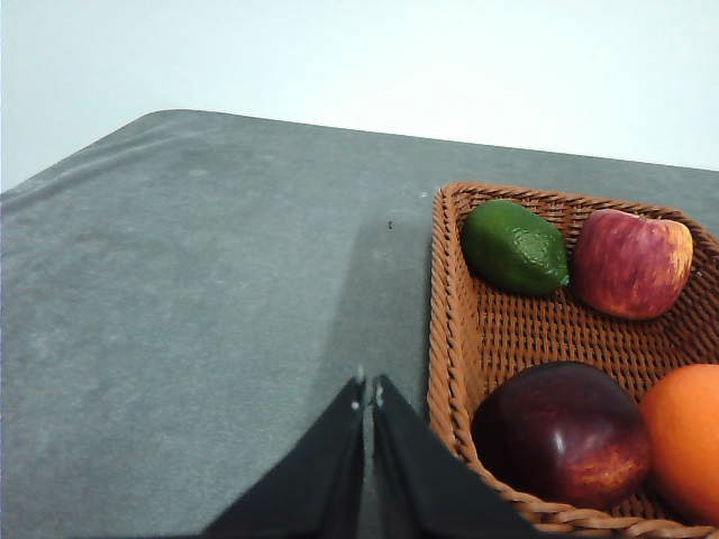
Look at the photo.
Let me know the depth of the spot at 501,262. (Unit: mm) 351
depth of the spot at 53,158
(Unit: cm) 78.0
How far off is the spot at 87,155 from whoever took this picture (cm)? 55.2
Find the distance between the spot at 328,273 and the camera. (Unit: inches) 15.5
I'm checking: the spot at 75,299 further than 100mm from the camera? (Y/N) Y.
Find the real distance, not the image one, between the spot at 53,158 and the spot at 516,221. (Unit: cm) 73.8
